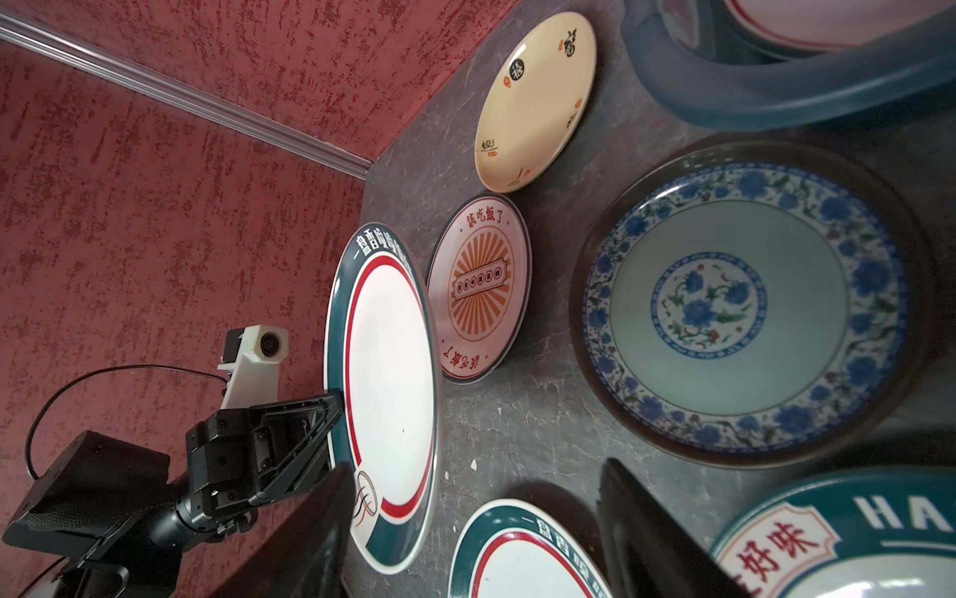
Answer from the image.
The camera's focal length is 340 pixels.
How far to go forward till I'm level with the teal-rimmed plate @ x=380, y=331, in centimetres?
12.5 cm from the fingertips.

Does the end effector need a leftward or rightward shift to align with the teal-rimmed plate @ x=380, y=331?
left

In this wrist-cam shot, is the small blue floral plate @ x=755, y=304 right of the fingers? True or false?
true

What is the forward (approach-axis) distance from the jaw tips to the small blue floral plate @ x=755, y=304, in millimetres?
Around 79 mm forward.

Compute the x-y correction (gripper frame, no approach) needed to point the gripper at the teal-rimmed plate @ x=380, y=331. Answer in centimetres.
It's 5.8 cm left and 3.4 cm down in the gripper's frame.

